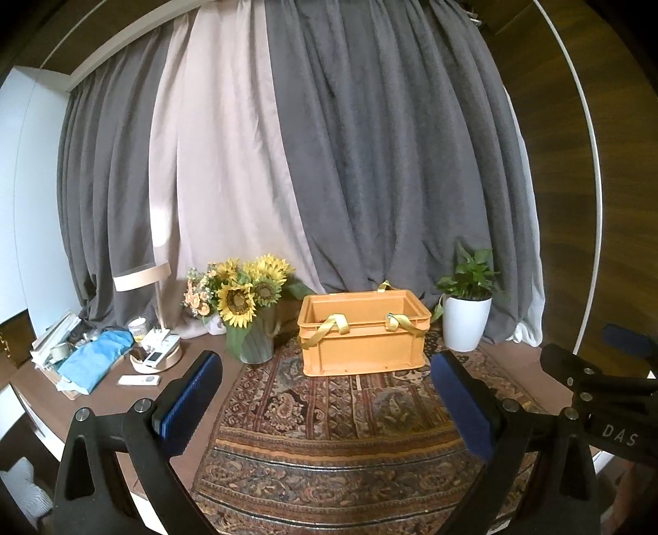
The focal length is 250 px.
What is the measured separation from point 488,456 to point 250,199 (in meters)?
0.708

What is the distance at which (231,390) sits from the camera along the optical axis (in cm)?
50.0

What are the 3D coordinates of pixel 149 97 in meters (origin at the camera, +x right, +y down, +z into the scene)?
(-0.615, -0.600, 0.554)

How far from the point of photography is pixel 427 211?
698mm

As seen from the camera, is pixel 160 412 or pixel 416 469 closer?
pixel 160 412

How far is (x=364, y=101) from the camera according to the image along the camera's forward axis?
60.0cm

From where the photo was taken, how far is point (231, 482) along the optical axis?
0.862 ft

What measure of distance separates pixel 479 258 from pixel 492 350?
0.256 meters

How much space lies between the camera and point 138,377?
19.55 inches

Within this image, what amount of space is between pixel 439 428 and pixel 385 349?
220mm

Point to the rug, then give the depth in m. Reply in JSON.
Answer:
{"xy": [330, 416], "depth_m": 0.424}

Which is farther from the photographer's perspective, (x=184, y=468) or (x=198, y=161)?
(x=198, y=161)

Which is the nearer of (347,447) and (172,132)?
(347,447)

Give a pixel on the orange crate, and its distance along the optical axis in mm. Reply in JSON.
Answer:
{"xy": [365, 336], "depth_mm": 526}

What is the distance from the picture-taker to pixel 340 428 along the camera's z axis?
1.283 feet

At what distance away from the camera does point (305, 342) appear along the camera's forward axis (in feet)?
1.717

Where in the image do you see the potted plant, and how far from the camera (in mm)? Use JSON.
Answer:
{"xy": [467, 323], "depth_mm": 559}

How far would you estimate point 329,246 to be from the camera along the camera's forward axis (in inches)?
27.58

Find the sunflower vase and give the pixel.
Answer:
[254, 328]

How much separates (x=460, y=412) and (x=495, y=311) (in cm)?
69.3

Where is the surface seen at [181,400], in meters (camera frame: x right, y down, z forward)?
(-0.051, 0.045, 0.068)
